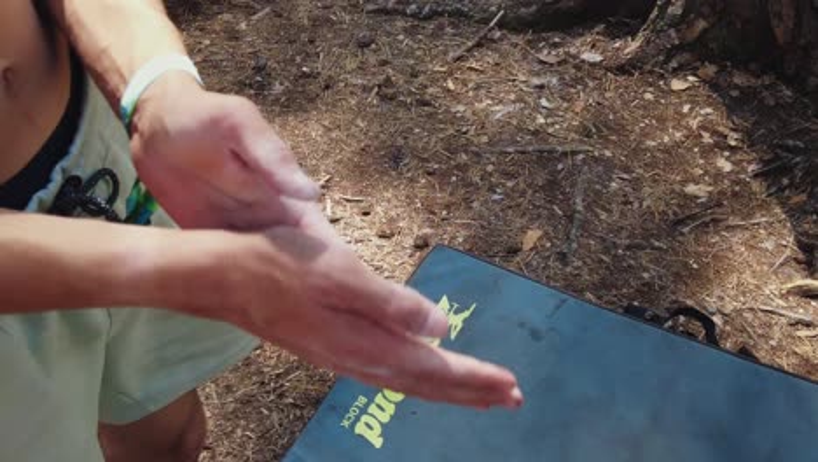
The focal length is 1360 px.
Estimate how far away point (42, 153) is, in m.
1.088
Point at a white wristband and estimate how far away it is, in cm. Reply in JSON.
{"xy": [151, 77], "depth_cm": 102.2}
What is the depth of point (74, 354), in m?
1.125
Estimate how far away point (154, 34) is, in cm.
107.1
